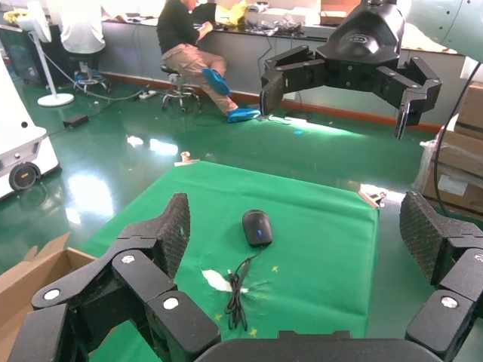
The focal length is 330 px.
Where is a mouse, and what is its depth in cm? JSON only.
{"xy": [257, 227], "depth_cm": 74.2}
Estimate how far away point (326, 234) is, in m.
0.78
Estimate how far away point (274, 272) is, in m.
0.67
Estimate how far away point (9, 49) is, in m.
4.14
